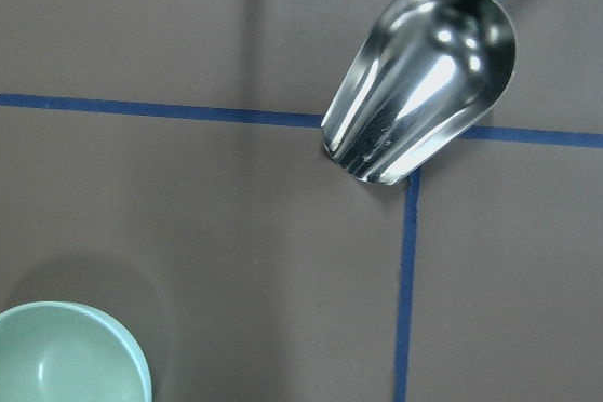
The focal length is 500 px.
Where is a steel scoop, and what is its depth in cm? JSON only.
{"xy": [424, 80], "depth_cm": 35.3}
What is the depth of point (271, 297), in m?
0.38
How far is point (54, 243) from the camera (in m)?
0.39
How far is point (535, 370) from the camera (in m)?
0.36
